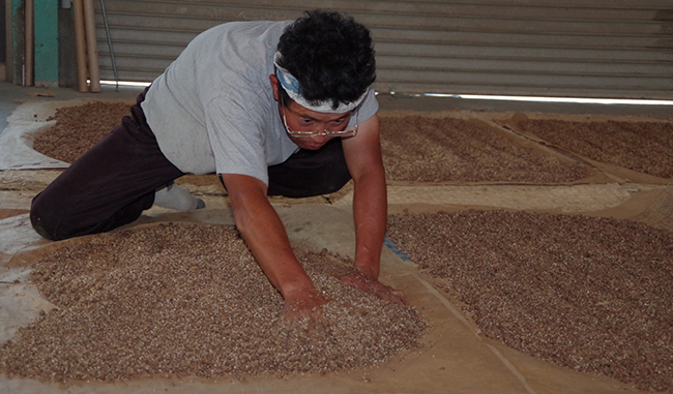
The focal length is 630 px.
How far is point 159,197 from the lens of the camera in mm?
2656

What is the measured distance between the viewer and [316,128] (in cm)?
180

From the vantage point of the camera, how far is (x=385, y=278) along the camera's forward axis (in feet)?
7.41

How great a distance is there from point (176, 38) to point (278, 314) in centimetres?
400

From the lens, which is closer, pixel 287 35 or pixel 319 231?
pixel 287 35

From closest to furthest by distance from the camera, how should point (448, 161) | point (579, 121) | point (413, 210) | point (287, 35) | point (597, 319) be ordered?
point (287, 35)
point (597, 319)
point (413, 210)
point (448, 161)
point (579, 121)

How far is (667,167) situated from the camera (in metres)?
3.94

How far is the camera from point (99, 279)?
2.03m

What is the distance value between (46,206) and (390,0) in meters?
3.89

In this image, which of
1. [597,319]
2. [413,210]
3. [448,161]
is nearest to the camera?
[597,319]

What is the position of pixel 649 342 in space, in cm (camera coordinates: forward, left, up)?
(188, -94, -44)

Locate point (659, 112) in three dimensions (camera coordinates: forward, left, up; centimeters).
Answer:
(563, -290, 76)

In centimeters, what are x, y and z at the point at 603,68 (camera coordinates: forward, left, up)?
(582, -247, 119)

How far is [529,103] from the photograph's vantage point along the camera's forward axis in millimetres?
5676

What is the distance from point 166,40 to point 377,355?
422 cm

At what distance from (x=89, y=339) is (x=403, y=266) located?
116 centimetres

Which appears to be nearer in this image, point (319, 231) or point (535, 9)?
point (319, 231)

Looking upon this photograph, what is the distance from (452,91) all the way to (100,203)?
4033 millimetres

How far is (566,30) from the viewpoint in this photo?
18.6 feet

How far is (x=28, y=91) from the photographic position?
4.86 meters

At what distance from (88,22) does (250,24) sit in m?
3.40

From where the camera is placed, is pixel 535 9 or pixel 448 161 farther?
pixel 535 9

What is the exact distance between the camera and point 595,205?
327 centimetres
